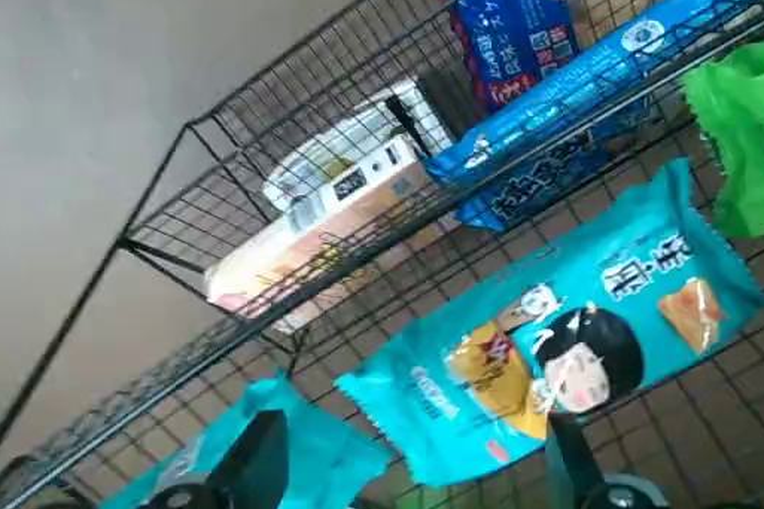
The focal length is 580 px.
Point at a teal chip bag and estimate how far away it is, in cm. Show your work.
Pixel: (633, 296)
Endpoints: (392, 441), (721, 238)
Apparent span = sqrt((721 - 392)**2 + (441 - 238)**2) = 387 px
Actual span ~ 11.4 cm
Depth = focal length * actual span / apparent span = 580 * 11.4 / 387 = 17.1 cm
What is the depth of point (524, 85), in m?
0.470
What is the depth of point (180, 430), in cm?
63.4
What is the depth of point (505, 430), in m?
0.169
